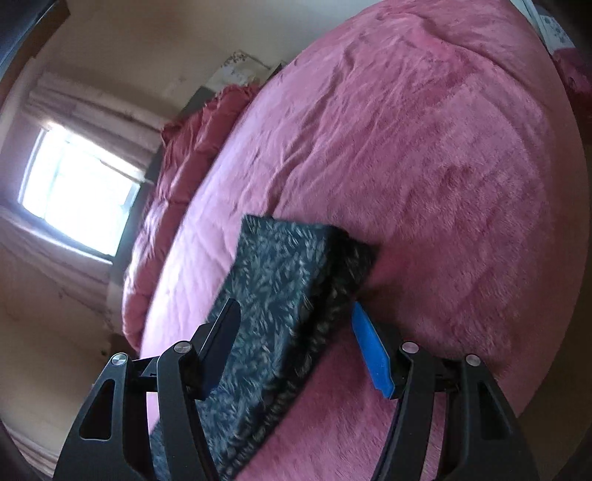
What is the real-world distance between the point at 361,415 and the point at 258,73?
86.58 inches

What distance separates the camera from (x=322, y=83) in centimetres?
27.9

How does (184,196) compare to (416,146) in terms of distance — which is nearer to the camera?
(416,146)

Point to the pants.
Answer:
(285, 274)

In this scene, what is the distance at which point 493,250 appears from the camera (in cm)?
6.5

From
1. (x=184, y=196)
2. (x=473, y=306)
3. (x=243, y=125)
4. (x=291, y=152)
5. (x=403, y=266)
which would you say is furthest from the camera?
(x=184, y=196)

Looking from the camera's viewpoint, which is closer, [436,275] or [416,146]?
[436,275]

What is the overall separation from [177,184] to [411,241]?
3.800 feet

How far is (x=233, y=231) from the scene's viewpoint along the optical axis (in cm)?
30.0

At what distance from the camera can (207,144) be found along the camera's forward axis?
99.6 cm

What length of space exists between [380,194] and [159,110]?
7.339 ft

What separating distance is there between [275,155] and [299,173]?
0.092 meters

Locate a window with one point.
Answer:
(74, 185)

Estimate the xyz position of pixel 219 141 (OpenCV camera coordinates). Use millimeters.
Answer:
(-382, -531, 1004)

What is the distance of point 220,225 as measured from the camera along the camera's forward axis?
0.365m

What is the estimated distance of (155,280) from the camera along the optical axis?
1017 mm

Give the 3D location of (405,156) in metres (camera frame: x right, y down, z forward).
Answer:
(0.066, -0.055, 0.120)

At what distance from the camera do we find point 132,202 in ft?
4.955

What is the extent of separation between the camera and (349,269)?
0.117 meters
